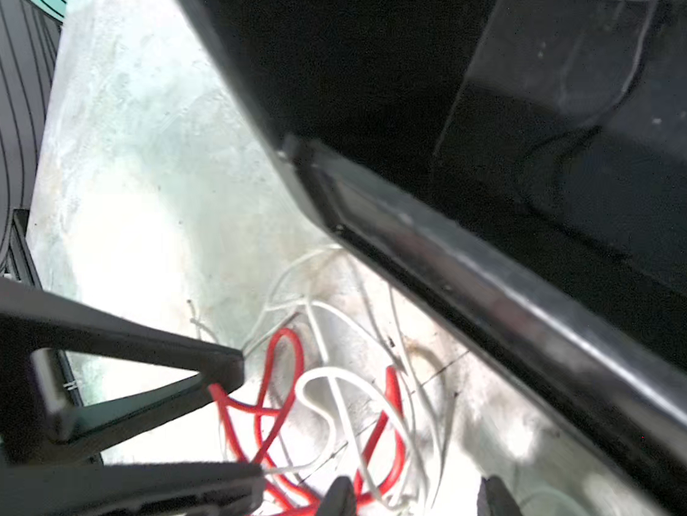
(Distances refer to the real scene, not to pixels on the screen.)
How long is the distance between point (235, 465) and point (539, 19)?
13.4cm

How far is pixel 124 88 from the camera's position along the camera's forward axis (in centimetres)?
30.4

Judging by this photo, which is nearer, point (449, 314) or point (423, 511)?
point (449, 314)

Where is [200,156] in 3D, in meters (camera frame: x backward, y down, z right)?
(-0.225, -0.048, -0.069)

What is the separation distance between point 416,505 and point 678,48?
125 millimetres

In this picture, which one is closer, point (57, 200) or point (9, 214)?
point (57, 200)

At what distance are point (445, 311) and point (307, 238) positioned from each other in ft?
0.294

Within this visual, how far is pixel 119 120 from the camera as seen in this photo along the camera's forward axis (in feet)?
1.013

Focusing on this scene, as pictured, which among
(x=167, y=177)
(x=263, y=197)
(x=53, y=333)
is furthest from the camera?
(x=167, y=177)

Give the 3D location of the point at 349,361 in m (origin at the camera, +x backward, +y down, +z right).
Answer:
(-0.142, 0.033, 0.003)

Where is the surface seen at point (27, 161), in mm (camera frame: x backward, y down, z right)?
(-511, -97, -330)

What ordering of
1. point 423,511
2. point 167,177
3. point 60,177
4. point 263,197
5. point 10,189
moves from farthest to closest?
point 10,189 → point 60,177 → point 167,177 → point 263,197 → point 423,511

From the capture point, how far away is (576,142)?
0.087 metres

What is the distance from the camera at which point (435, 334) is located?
0.116 meters

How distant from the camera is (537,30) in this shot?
0.308 feet

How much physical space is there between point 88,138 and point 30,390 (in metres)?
0.262

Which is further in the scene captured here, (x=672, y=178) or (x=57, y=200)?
(x=57, y=200)

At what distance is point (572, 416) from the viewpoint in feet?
0.194

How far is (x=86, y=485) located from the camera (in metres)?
0.101

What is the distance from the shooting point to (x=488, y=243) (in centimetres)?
6.0

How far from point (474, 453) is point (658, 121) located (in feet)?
0.283

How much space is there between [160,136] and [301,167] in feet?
0.660

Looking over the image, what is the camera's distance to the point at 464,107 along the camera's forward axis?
107mm
